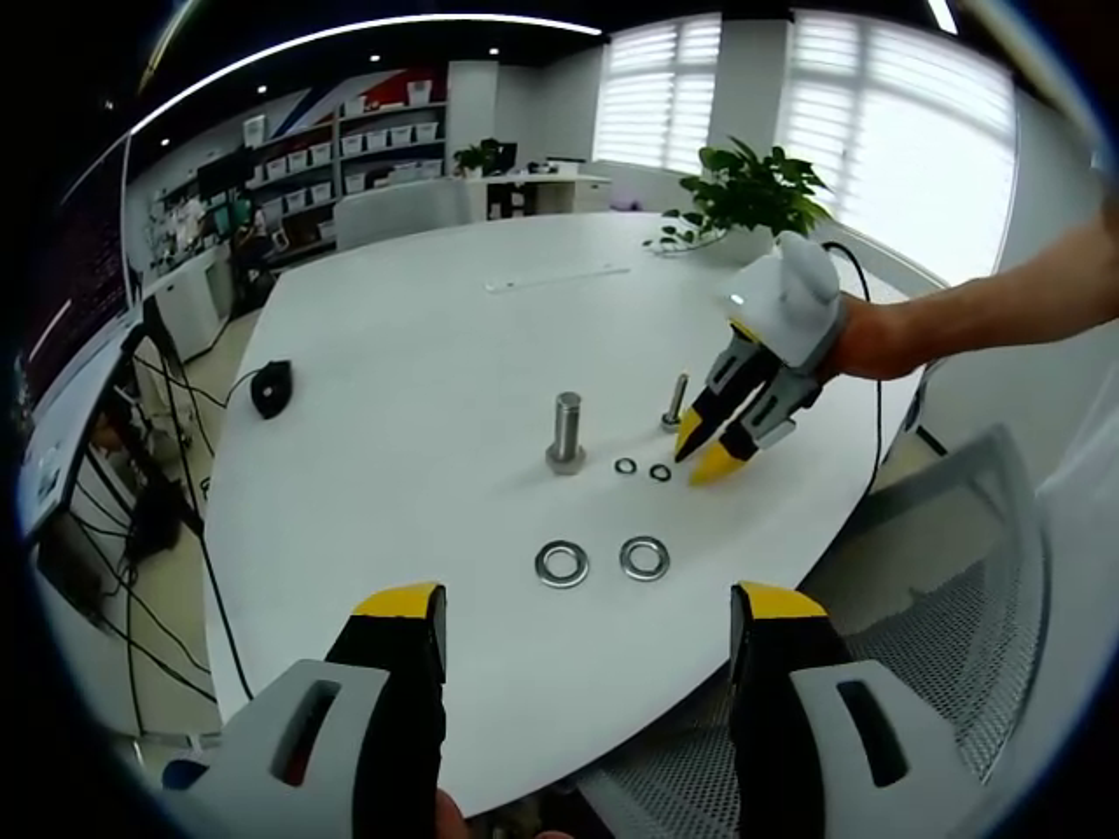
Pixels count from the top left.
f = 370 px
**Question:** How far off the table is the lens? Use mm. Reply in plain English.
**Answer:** The lens's height over the table is 235 mm.

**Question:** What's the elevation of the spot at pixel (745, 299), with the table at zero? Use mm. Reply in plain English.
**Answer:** Measured up from the table, the spot at pixel (745, 299) is at 164 mm.

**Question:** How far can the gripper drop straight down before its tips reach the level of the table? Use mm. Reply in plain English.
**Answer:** To bring its tips level with the table, the hand must descend 114 mm.

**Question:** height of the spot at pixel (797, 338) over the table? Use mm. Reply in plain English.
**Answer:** Measured up from the table, the spot at pixel (797, 338) is at 152 mm.

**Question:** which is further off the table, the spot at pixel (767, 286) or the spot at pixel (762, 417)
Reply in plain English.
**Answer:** The one that's higher is the spot at pixel (767, 286).

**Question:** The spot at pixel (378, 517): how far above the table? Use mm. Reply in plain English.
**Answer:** Relative to the table, the height of the spot at pixel (378, 517) is 0 mm.

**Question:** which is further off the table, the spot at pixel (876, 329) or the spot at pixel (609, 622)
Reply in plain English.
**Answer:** Of the spot at pixel (876, 329) and the spot at pixel (609, 622), the spot at pixel (876, 329) is higher.

